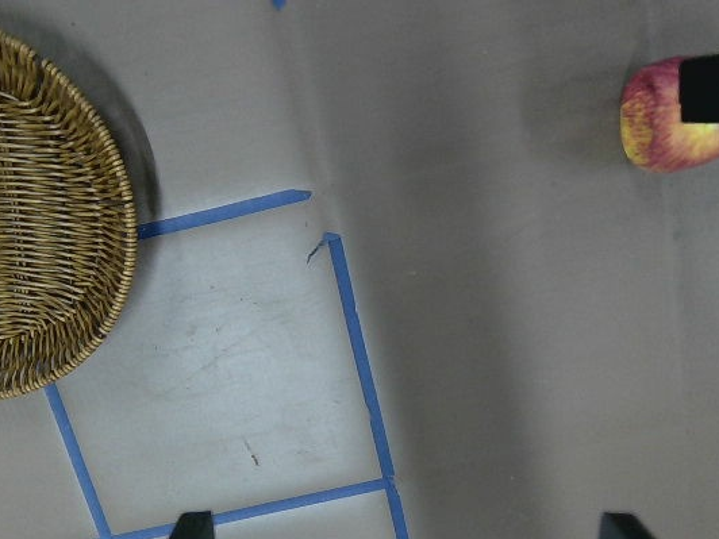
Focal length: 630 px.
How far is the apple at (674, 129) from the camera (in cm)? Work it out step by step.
True size ≈ 7.1 cm
Edge pixels: (631, 79), (703, 163)
Apparent size = √((703 - 631)² + (163 - 79)²) = 111 px
Distance = focal length × true size / apparent size = 630 × 7.1 / 111 = 40.3 cm
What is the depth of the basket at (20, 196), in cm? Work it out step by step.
True size ≈ 22.7 cm
Edge pixels: (20, 42), (20, 393)
Apparent size = 393 - 42 = 351 px
Distance = focal length × true size / apparent size = 630 × 22.7 / 351 = 40.7 cm
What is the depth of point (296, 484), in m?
0.492
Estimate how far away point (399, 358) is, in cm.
46.8
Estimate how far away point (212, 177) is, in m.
0.432
